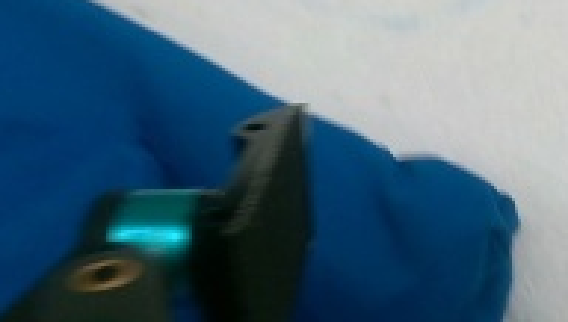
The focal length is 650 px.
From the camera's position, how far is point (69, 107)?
0.17 metres

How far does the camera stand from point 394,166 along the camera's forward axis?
136 mm

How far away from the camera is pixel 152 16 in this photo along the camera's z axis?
189 mm

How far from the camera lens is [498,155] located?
14.6 cm

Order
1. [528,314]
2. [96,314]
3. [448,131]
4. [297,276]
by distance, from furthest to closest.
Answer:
1. [448,131]
2. [528,314]
3. [297,276]
4. [96,314]

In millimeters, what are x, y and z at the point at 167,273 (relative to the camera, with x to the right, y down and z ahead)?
(-13, 13, 78)

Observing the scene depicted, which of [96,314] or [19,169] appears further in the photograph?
[19,169]

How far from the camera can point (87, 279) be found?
0.07 metres

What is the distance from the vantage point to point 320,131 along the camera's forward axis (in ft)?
0.50

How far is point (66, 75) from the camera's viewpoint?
0.584 feet

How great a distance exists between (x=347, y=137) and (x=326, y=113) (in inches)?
0.54

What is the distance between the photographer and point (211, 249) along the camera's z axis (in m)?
0.08

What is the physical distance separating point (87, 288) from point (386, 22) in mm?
126

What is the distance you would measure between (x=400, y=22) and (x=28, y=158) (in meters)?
0.10

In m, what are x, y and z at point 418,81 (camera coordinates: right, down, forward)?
(0.035, -0.021, 0.162)

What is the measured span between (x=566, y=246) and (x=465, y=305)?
41 mm

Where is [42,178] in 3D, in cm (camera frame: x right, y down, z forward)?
(-5.4, 0.4, 15.9)

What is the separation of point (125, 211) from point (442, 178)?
0.220 feet

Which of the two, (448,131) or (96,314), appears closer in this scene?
(96,314)

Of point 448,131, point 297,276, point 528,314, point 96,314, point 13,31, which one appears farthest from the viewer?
point 13,31

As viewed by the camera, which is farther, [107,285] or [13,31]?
[13,31]

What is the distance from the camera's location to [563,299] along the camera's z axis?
125mm
